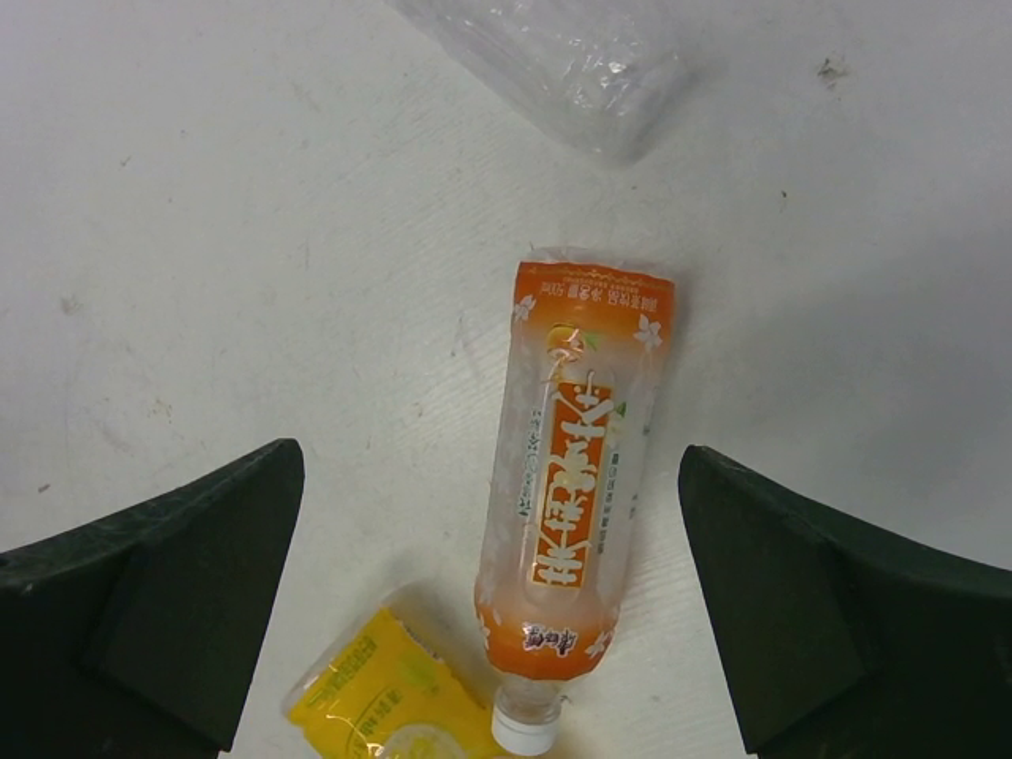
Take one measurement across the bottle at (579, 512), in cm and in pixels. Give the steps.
Real span ≈ 5.7 cm
Opposite edges: (491, 501), (631, 519)
Span in the image = √((631 - 491)² + (519 - 501)²) = 141 px
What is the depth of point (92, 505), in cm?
40.8
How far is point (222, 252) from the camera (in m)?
0.358
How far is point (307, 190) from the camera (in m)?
0.337
